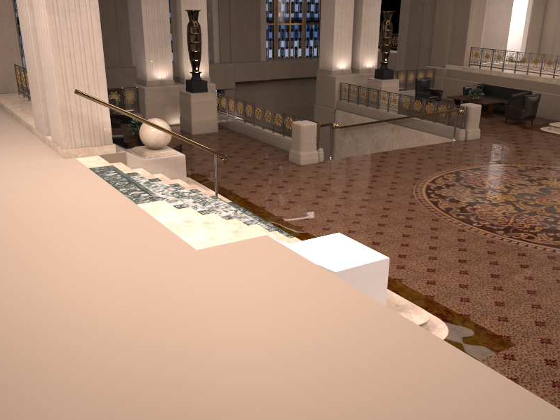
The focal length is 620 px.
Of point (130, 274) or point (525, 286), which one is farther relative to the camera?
point (525, 286)

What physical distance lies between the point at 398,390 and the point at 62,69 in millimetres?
6846

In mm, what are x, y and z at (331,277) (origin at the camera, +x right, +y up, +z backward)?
(439, -573, -5220)

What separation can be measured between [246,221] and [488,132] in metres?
10.0

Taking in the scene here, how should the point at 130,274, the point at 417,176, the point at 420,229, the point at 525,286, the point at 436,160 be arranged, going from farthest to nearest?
the point at 436,160, the point at 417,176, the point at 420,229, the point at 525,286, the point at 130,274

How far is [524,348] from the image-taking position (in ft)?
19.5

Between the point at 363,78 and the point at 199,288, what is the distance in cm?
1531

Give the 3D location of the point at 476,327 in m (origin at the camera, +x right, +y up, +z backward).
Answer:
(2.06, -1.23, -6.36)

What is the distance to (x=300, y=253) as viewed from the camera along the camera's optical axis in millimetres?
5849

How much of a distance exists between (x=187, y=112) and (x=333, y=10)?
19.6 feet

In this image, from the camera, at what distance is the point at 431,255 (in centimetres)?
819

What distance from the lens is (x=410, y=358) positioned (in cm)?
401

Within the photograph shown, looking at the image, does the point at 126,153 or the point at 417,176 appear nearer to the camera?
the point at 126,153

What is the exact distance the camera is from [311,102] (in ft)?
89.7

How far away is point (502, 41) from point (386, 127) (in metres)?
11.7

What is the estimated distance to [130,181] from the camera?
26.0ft

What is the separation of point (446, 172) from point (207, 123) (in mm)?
6100

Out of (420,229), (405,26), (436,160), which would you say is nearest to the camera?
(420,229)

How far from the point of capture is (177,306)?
4.71 meters

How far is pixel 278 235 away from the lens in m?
8.00

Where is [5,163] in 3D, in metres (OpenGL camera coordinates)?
(-3.75, 0.62, -8.66)

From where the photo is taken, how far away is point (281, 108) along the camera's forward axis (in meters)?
26.6
